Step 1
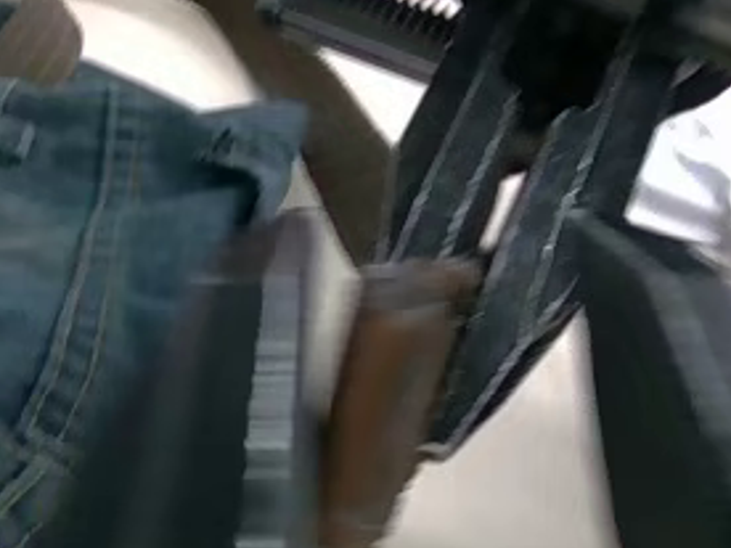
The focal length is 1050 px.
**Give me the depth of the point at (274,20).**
It's roughly 175 mm from the lens.

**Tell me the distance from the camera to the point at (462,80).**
Around 152 mm.

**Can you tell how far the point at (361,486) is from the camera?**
Somewhere near 107 mm.

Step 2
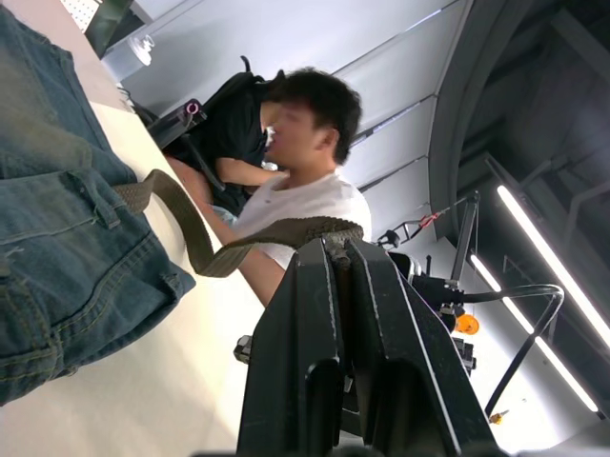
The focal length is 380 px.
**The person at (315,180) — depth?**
I'd estimate 923 mm.

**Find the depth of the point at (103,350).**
I'd estimate 223 mm.

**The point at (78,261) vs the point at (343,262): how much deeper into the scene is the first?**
By about 155 mm.

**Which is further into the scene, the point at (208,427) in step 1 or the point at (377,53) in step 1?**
I'd go with the point at (377,53) in step 1.

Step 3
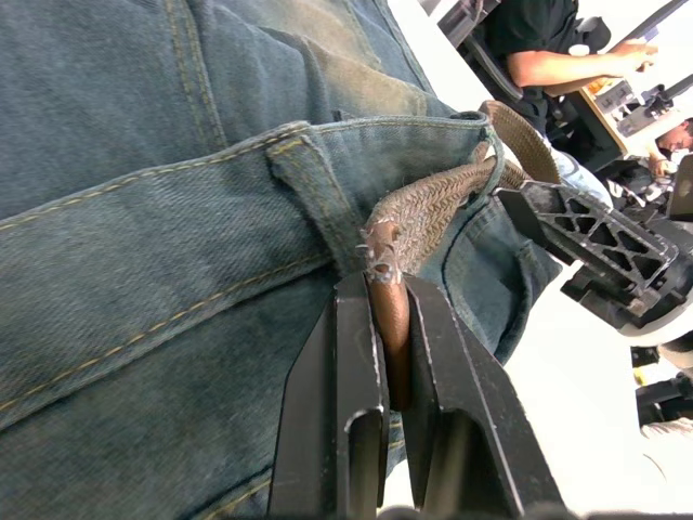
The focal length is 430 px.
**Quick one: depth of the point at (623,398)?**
347 mm, roughly.

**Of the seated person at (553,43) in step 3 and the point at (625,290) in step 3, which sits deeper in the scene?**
The seated person at (553,43) in step 3 is the more distant one.

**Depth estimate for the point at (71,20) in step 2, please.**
Close to 548 mm.

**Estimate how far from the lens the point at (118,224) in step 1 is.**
300 mm.

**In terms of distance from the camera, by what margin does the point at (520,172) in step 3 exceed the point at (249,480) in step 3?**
120 mm more distance.

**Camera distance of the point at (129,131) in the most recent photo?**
Estimated at 140 mm.

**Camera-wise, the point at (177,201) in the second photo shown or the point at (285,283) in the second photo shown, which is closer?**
Going with the point at (285,283) in the second photo shown.

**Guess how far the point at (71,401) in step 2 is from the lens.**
220 mm from the camera.

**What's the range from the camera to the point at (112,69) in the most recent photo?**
Roughly 147 mm from the viewpoint.

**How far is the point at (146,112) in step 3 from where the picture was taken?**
148 mm.

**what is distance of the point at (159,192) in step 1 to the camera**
The depth is 323 mm.

